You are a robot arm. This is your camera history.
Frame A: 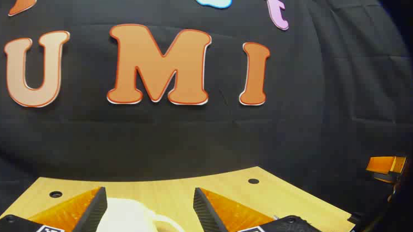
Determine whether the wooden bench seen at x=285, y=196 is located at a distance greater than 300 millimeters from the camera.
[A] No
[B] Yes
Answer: B
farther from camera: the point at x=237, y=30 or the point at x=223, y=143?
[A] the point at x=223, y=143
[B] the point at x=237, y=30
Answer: A
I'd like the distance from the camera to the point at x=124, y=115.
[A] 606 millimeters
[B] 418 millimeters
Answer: A
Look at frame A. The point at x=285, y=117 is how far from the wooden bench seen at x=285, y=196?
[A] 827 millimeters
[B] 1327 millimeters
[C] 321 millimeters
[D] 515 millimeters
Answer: D
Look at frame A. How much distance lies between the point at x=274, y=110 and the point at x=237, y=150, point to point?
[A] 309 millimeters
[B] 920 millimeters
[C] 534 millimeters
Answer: A
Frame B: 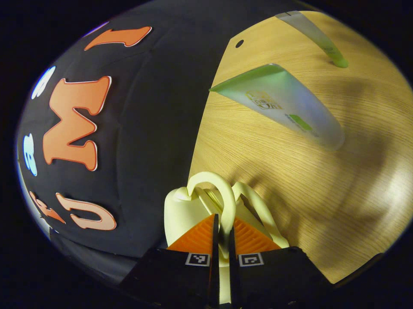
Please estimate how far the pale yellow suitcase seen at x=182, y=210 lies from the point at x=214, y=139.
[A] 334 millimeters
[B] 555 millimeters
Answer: A
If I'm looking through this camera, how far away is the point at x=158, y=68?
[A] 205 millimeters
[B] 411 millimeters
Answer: B
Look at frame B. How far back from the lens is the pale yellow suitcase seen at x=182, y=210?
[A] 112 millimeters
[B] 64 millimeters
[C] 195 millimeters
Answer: C
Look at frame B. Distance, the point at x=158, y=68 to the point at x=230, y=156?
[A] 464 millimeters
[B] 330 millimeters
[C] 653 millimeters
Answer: A
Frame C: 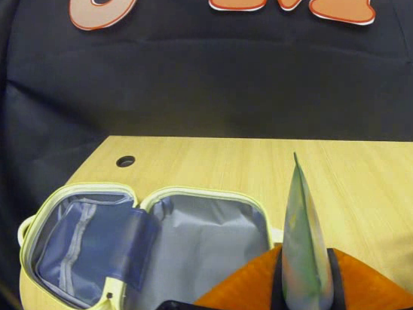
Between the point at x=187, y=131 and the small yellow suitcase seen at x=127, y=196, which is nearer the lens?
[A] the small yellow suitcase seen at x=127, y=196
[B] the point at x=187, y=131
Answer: A
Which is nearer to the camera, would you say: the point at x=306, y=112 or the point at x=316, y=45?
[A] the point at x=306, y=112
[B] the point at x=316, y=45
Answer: B
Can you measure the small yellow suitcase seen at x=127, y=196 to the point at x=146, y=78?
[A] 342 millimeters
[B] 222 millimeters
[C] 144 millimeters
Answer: A
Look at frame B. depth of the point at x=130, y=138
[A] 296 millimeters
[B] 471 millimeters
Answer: B
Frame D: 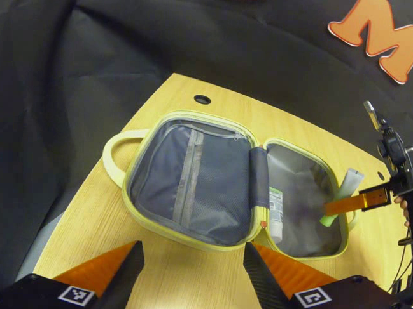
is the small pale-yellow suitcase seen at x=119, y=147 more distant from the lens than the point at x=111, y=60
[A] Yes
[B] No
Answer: B
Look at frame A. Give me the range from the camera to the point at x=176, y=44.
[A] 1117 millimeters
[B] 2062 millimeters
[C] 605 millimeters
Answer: C
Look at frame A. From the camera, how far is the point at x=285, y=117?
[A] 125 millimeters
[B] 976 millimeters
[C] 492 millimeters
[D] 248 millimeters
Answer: B
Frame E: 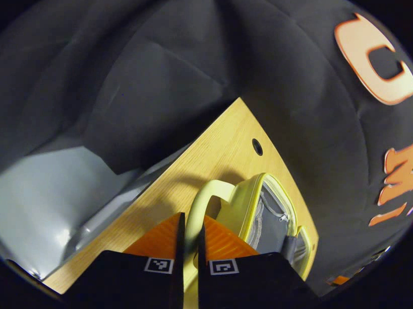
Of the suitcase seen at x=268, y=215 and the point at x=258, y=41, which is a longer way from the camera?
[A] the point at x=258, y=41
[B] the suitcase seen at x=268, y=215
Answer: A
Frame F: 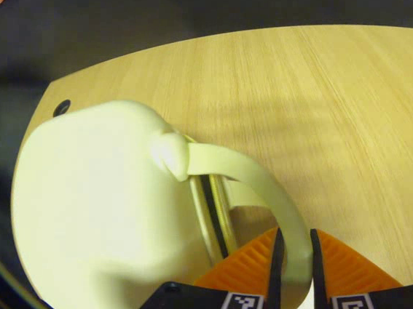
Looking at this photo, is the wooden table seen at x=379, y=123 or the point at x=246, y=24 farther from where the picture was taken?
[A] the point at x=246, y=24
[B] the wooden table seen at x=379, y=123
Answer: A
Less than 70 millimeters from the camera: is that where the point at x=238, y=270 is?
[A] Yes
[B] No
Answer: B
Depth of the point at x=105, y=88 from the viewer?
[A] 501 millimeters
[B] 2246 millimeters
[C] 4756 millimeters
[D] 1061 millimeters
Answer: A
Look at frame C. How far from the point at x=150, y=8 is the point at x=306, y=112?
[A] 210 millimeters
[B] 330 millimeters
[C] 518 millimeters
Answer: C
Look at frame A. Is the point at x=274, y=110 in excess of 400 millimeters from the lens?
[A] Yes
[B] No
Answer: A
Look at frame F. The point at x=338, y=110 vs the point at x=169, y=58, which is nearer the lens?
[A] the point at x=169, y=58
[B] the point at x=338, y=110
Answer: B
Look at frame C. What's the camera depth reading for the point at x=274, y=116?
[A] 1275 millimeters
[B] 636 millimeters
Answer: B
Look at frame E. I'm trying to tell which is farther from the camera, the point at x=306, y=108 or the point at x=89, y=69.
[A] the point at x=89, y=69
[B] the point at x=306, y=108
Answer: B
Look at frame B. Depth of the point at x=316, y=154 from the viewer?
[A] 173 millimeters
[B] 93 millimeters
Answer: A
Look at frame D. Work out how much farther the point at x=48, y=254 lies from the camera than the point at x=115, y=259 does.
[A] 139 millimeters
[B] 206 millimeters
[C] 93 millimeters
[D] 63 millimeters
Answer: C
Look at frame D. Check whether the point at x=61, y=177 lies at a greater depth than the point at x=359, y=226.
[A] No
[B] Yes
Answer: B
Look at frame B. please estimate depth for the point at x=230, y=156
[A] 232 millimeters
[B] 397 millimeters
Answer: B
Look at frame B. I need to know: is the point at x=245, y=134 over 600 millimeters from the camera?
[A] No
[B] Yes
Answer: A
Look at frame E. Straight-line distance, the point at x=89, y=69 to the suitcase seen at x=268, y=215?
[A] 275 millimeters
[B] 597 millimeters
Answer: B
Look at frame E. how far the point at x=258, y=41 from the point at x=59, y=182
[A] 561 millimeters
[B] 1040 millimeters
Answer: B
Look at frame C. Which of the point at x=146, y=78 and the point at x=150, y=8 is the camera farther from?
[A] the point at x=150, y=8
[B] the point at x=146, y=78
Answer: B
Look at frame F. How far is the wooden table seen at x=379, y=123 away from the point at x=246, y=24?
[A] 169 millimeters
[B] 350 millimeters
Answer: B
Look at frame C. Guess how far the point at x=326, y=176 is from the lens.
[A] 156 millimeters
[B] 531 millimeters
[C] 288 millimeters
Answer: B
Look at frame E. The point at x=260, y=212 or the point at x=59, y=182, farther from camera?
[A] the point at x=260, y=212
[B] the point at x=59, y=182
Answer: B
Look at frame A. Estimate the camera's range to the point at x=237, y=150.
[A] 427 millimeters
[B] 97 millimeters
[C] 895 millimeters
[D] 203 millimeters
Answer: C
